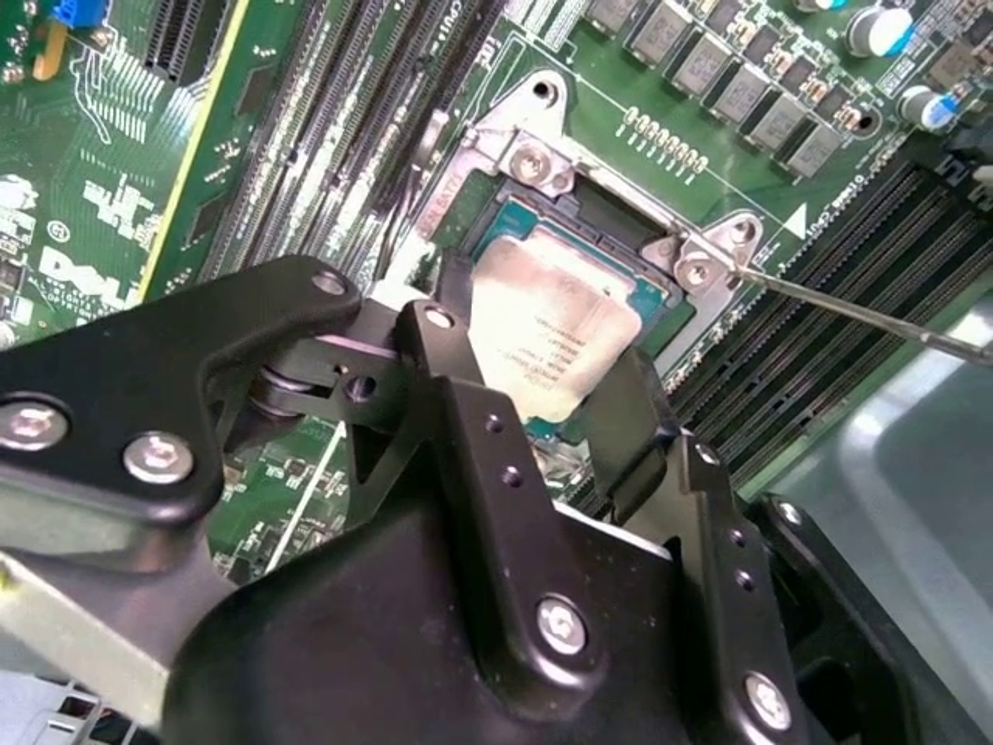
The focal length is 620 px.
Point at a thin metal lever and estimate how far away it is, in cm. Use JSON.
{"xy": [868, 315], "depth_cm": 10.9}
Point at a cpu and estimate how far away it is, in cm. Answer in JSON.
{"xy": [553, 334], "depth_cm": 15.2}
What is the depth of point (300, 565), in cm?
6.5
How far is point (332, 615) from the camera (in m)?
0.060
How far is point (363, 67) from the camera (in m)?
0.126
